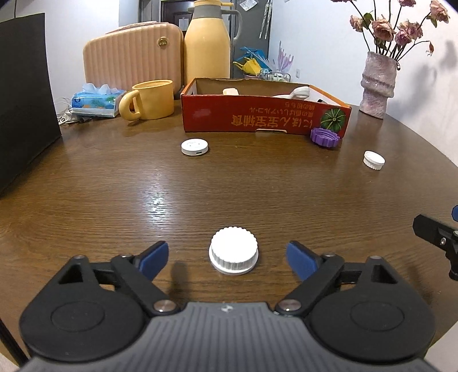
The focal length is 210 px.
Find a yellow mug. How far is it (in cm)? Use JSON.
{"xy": [152, 99], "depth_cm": 40.8}
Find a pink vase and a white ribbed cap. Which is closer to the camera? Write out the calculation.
Pink vase: at (378, 84), depth: about 53.3 cm
White ribbed cap: at (233, 250), depth: about 16.1 cm
Compare the depths: 16.1 < 53.3
Closer: white ribbed cap
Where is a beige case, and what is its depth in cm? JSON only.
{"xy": [133, 56], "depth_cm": 46.7}
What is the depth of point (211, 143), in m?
0.340
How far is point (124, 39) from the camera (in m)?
0.431
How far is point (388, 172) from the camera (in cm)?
30.2
